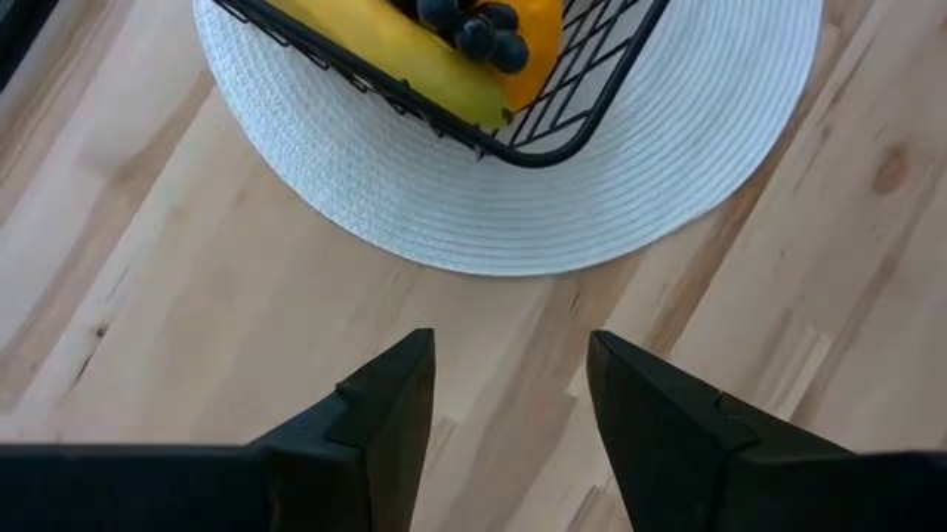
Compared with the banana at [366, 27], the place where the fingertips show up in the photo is lower.
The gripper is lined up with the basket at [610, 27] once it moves 7cm to the right and 9cm up.
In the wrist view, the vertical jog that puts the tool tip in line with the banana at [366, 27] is 8cm up.
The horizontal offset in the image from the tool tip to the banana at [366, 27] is 6cm to the left.
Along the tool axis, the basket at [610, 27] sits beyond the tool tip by 21cm.
